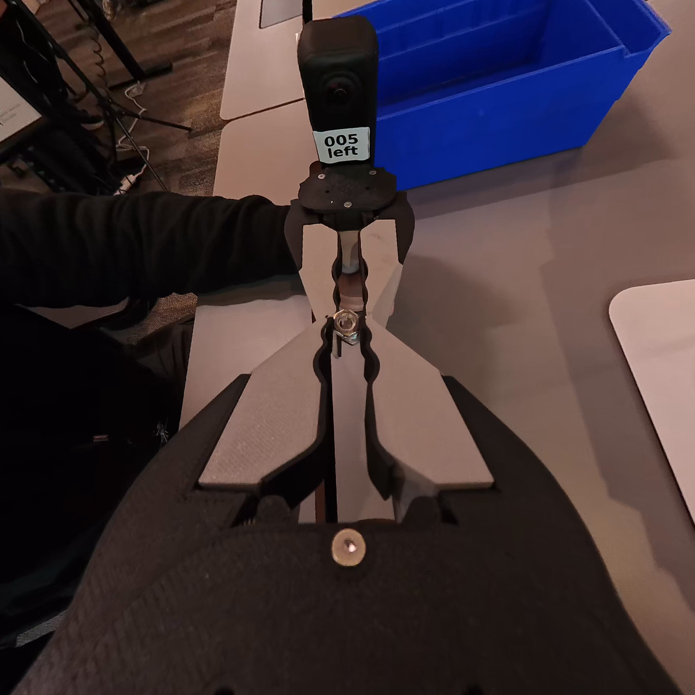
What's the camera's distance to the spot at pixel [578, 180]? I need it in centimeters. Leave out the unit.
32.9
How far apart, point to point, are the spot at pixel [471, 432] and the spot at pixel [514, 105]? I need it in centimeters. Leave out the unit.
35.6
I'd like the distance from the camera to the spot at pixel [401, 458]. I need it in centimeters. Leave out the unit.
6.9
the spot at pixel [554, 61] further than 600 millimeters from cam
no
